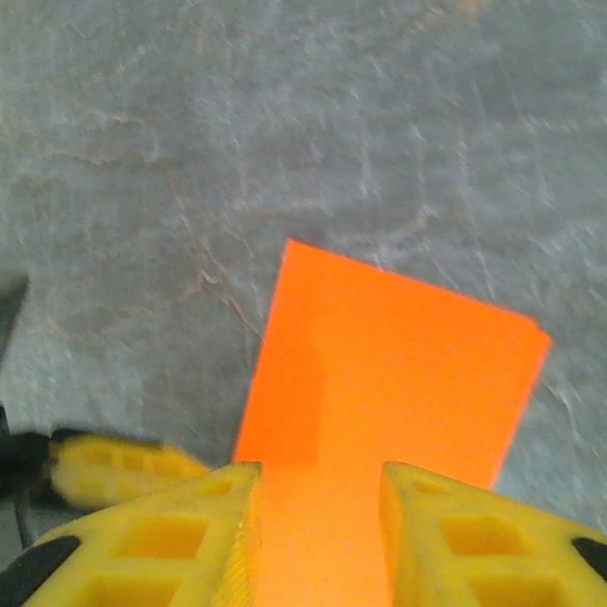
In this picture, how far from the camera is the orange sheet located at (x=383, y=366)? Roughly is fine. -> 7 in.
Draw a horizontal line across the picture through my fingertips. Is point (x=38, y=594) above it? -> No.
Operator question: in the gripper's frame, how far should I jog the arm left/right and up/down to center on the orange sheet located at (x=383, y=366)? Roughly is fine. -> 1 in right, 1 in down.
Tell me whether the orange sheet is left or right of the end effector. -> Right.
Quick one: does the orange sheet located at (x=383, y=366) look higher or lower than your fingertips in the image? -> Higher.
